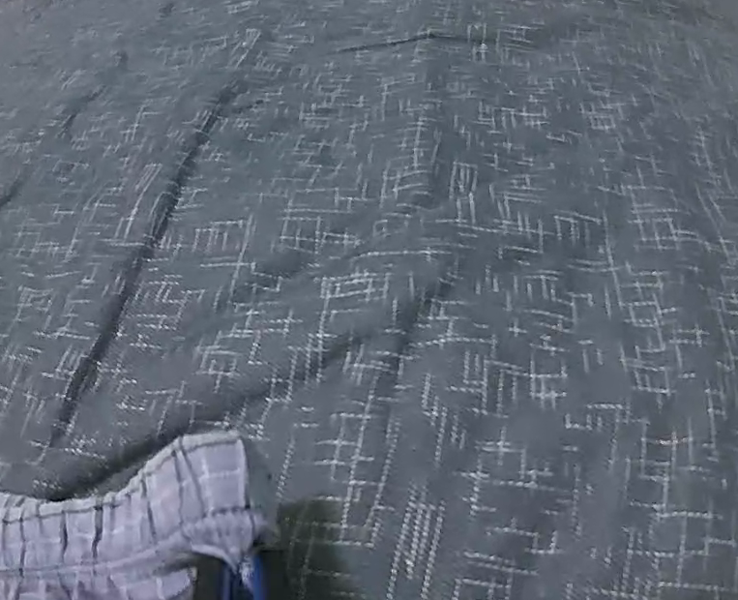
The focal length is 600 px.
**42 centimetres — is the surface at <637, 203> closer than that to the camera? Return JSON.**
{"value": true}

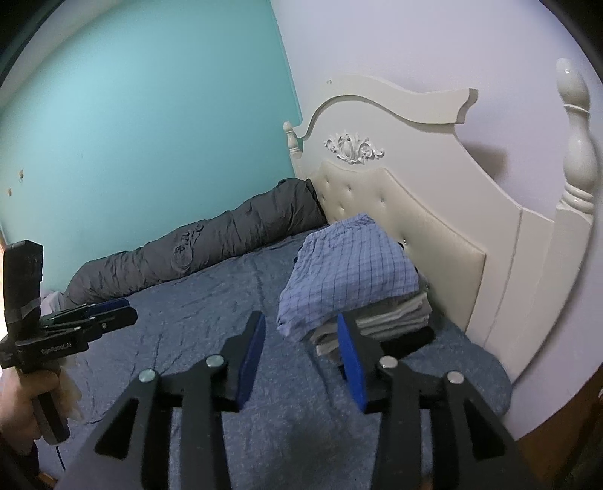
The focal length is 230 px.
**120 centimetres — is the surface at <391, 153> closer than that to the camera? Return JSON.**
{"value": true}

